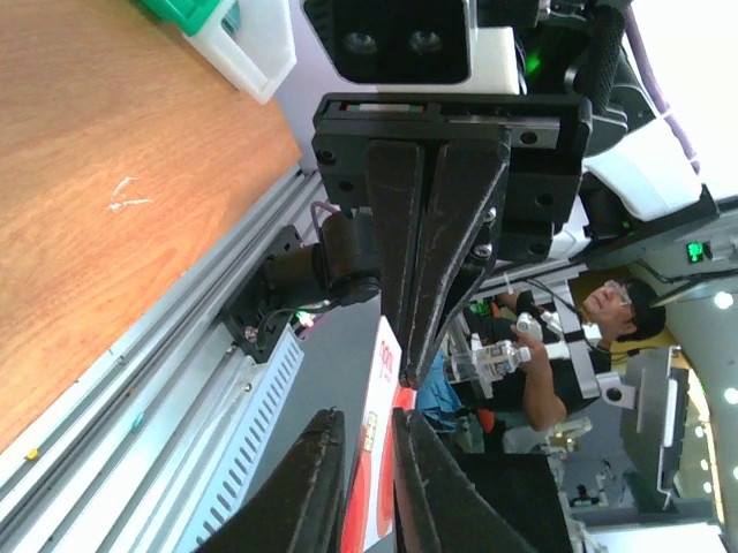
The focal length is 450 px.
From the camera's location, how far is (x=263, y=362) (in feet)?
1.43

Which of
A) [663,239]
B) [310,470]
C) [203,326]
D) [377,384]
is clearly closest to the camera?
[310,470]

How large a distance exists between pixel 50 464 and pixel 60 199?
0.16 metres

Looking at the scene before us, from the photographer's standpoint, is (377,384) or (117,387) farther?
(117,387)

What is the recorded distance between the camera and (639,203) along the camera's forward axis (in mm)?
378

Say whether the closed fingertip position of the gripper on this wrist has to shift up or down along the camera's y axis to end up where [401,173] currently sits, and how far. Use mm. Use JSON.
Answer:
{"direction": "up", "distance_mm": 67}

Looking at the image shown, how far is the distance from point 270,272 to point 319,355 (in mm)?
134

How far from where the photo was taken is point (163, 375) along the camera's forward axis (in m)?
0.33

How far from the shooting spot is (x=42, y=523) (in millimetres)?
235

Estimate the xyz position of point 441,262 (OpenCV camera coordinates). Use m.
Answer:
(0.023, -0.003, 0.140)

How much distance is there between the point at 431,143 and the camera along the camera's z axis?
15.3 centimetres

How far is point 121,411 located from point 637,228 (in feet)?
1.49

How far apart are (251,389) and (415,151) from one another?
1.062 feet

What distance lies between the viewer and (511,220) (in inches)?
7.28

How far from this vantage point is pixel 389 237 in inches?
5.79

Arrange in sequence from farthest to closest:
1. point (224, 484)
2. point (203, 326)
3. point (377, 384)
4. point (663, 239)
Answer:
point (663, 239), point (203, 326), point (224, 484), point (377, 384)

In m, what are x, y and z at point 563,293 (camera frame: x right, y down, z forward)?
(0.334, 0.034, 0.760)

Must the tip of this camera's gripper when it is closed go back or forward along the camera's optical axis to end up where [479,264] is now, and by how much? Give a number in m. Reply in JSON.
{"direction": "forward", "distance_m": 0.082}

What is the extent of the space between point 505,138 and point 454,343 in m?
1.12

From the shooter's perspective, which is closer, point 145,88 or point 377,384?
point 377,384

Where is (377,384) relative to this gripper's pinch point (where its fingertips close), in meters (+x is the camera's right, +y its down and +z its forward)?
(0.002, -0.007, 0.012)

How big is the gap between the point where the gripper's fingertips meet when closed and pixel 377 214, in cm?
7.7

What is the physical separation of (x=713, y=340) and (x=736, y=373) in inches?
8.26

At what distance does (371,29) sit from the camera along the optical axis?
11.7 cm

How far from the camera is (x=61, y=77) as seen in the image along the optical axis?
32.1cm

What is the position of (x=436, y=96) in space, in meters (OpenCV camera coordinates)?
(0.026, -0.065, 0.164)

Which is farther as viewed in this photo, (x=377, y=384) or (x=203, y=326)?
(x=203, y=326)
